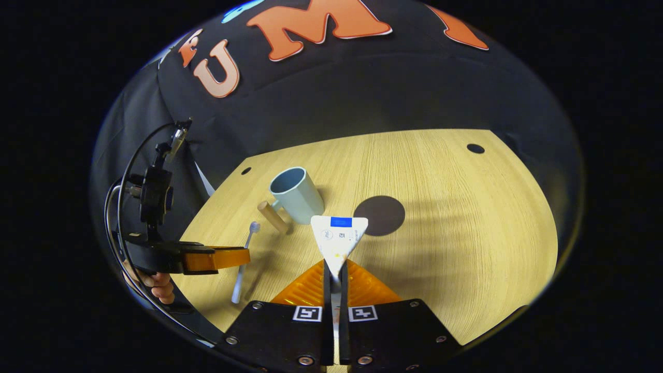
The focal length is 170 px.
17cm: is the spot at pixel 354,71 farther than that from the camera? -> Yes
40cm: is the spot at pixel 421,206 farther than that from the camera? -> No
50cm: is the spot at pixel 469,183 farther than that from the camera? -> No
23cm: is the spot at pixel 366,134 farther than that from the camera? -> Yes
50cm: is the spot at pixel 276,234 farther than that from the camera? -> No
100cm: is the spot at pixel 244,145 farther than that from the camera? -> No
